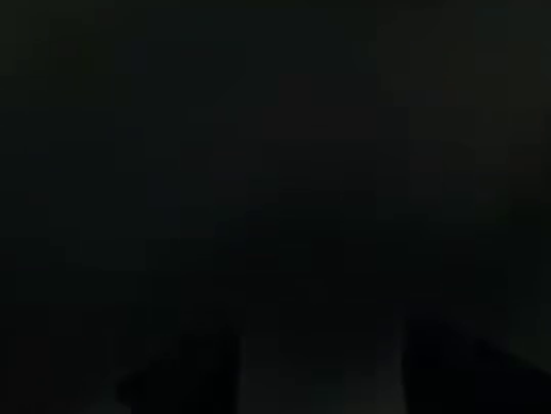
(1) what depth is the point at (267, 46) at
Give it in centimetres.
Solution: About 17.7 cm.
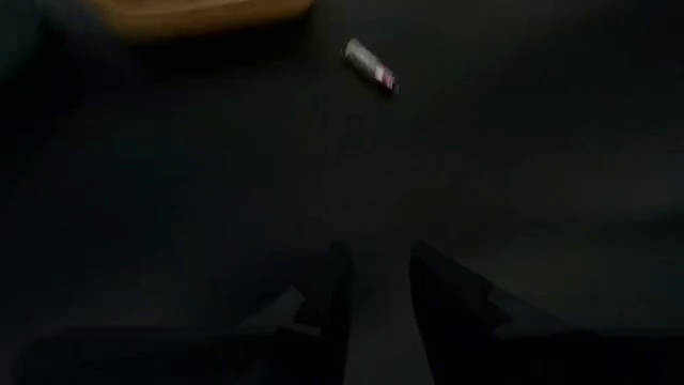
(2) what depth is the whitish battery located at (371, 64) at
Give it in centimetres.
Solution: About 23.7 cm.
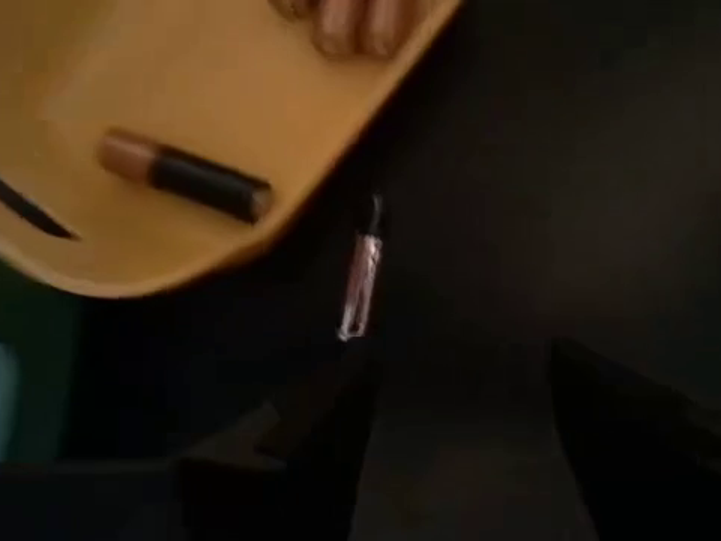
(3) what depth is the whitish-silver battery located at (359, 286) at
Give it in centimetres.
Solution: About 15.3 cm.
